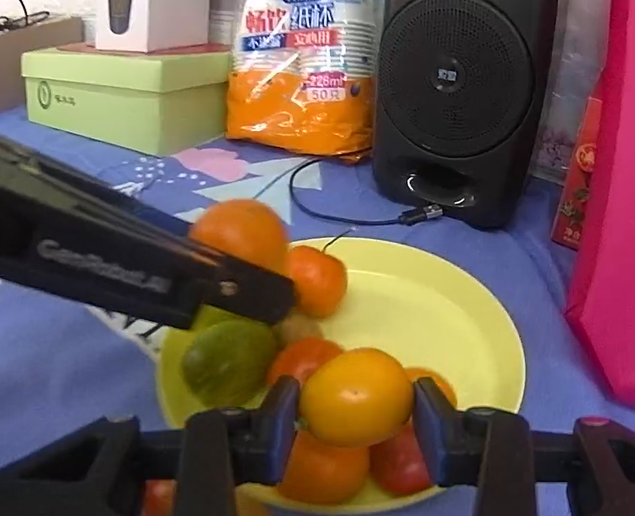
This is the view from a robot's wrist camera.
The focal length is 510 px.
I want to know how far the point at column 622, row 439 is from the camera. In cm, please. 7.5
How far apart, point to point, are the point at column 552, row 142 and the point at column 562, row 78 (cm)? 6.3
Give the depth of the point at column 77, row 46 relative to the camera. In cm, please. 55.7
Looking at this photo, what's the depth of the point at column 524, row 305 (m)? 0.288
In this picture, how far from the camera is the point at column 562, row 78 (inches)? 15.9
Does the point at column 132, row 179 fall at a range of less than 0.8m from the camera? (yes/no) yes
